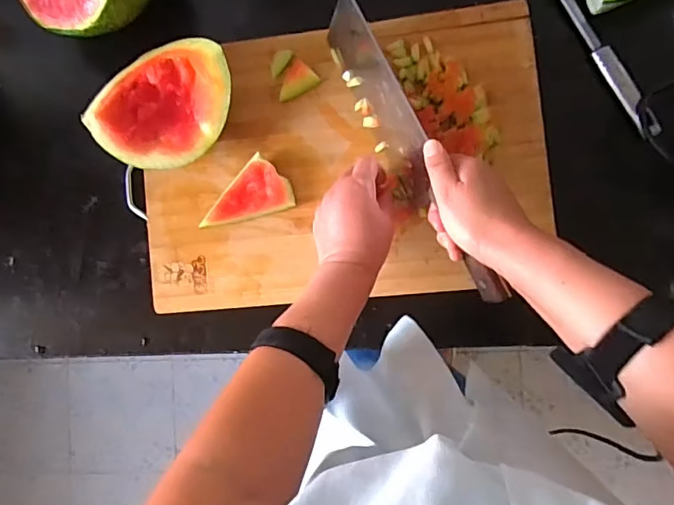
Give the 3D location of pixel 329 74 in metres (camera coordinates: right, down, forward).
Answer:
(-0.011, -0.193, 0.544)

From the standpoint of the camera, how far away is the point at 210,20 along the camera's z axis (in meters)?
0.680

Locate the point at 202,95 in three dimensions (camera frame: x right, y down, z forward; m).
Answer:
(-0.139, -0.161, 0.496)

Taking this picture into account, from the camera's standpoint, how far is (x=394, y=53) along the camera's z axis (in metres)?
0.545

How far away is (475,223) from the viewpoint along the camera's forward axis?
1.328ft

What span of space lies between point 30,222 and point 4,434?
1.057 meters

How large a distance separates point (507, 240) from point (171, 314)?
0.355 meters

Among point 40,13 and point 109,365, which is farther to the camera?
point 109,365

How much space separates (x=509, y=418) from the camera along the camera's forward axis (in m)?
0.450

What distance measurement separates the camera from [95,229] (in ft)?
1.819

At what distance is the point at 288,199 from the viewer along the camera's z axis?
527 millimetres

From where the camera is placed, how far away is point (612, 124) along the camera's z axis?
55.4 centimetres

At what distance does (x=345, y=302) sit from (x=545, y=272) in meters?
0.146

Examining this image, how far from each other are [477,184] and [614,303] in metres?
0.127

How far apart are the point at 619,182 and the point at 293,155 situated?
13.38 inches

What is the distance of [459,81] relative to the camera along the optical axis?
52.8 cm

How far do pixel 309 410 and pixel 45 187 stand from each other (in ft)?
1.365

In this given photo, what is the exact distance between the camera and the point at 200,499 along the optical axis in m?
0.263

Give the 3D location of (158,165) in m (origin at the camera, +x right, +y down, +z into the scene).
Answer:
(-0.186, -0.091, 0.499)

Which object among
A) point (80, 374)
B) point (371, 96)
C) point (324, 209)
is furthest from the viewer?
point (80, 374)

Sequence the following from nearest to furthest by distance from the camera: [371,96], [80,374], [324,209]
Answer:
[324,209] < [371,96] < [80,374]

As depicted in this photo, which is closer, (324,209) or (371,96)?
(324,209)

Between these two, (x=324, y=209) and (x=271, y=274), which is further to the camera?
(x=271, y=274)
